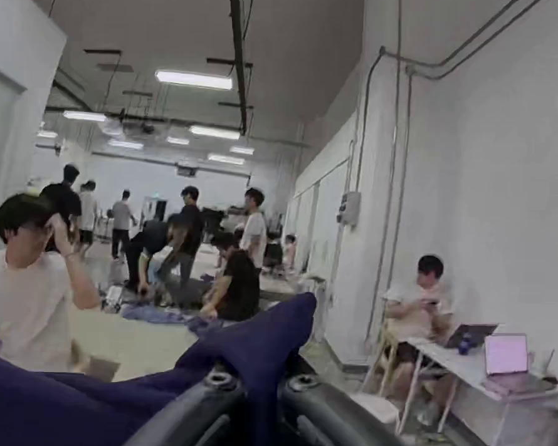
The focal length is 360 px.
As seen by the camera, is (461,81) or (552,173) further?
(461,81)

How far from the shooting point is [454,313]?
2405mm

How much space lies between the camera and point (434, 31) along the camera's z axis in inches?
120.10

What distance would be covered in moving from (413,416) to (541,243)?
1525 millimetres

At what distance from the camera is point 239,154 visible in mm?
5860

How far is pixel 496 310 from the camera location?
1945 mm

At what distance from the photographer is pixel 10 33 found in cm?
250.7

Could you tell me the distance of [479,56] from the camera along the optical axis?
2346mm

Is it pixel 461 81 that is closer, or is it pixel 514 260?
pixel 514 260

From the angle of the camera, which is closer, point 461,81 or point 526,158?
point 526,158

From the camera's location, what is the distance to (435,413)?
7.220 ft

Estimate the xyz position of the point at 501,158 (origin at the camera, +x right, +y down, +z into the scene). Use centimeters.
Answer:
(150.3, -41.6, 208.9)

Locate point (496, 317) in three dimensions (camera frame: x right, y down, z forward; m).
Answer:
(1.362, 0.608, 1.937)

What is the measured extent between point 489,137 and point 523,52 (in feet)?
2.153

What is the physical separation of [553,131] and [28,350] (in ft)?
9.019

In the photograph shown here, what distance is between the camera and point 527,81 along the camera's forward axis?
5.965 ft

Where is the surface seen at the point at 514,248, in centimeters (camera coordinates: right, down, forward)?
(143.6, 17.1, 188.1)

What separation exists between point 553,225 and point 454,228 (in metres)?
1.004

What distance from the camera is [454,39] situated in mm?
2706

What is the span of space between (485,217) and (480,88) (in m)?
1.006

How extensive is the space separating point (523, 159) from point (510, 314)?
3.115ft
